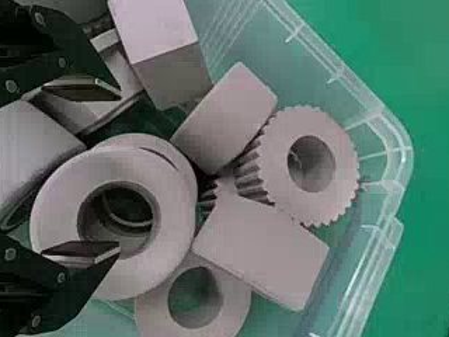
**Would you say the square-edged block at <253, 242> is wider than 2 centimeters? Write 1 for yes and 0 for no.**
1

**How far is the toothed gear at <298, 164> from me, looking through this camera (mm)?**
~312 millimeters.

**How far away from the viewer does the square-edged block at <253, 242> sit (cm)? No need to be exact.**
~19 centimeters.

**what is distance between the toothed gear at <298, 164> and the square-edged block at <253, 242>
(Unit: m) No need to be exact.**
~0.14 meters.

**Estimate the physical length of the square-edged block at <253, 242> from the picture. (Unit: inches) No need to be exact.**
~3 inches.

